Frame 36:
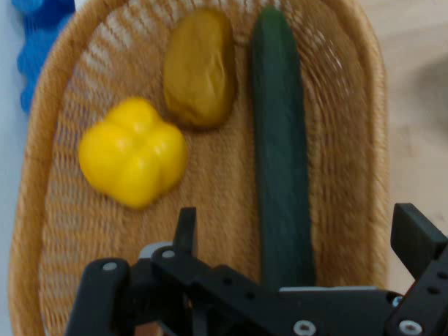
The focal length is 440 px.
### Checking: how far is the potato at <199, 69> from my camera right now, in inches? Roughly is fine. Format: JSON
{"estimate_in": 13}

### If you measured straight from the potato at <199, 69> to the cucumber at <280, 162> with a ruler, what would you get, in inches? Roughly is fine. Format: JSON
{"estimate_in": 4}

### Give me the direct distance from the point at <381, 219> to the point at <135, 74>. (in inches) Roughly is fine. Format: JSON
{"estimate_in": 10}

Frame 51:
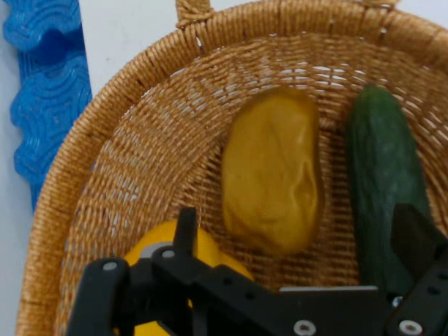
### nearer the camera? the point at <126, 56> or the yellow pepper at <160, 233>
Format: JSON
{"estimate": "yellow pepper at <160, 233>"}

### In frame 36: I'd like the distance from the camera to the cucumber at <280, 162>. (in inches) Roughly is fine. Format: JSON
{"estimate_in": 12}

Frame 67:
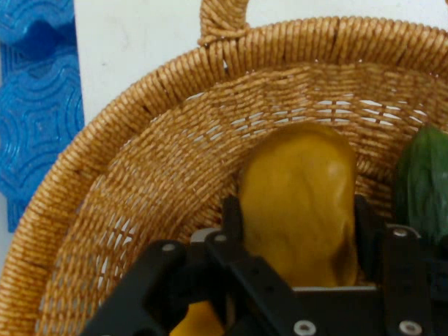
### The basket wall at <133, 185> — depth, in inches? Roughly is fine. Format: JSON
{"estimate_in": 9}

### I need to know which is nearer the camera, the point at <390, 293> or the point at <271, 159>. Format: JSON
{"estimate": "point at <390, 293>"}

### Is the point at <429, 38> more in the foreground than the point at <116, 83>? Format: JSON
{"estimate": true}

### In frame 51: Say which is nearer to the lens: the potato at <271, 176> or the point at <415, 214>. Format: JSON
{"estimate": "point at <415, 214>"}

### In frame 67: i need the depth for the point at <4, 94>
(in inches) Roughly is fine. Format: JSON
{"estimate_in": 16}

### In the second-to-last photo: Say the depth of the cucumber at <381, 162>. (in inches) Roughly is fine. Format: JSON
{"estimate_in": 9}

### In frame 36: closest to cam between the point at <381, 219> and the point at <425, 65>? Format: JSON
{"estimate": "point at <381, 219>"}

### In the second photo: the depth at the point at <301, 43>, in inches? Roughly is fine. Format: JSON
{"estimate_in": 10}

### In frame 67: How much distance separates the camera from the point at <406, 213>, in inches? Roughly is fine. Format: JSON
{"estimate_in": 8}

